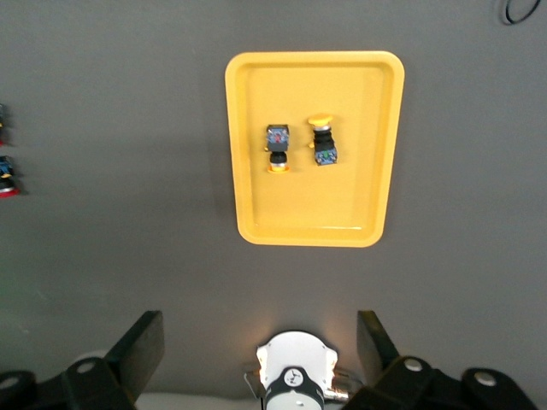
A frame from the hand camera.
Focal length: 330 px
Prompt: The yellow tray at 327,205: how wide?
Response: 26.6 centimetres

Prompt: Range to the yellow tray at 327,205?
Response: 61.5 centimetres

